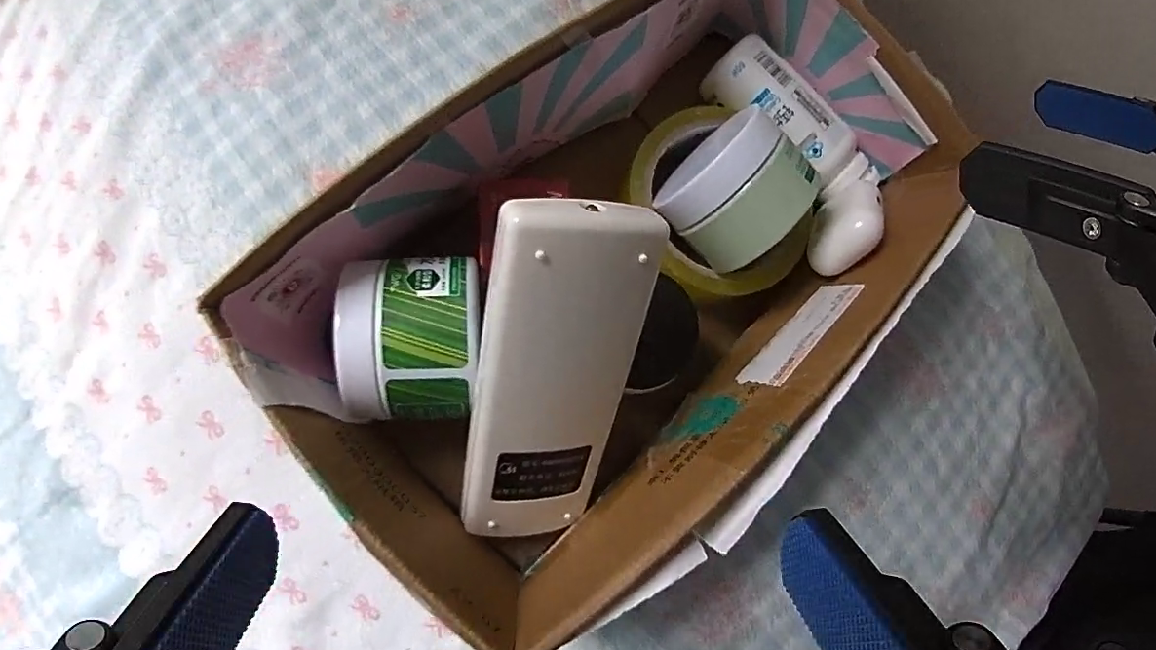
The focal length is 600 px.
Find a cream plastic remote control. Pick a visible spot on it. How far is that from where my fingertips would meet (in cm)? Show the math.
Where the fingertips would meet: at (532, 497), depth ≈ 13.1 cm
Cream plastic remote control: at (571, 282), depth ≈ 19.2 cm
Ahead = object depth - fingertip depth = 19.2 - 13.1 = 6.1 cm
Right of the fingertips ≈ 1.3 cm
Down from the fingertips ≈ -5.3 cm
Distance = sqrt(ahead^2 + right^2 + down^2) = sqrt(6.1^2 + 1.3^2 + (-5.3)^2) = 8.2 cm
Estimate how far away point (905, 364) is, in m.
0.307
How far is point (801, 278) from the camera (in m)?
0.288
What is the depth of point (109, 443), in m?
0.271
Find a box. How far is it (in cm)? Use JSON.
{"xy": [679, 453], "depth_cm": 24.2}
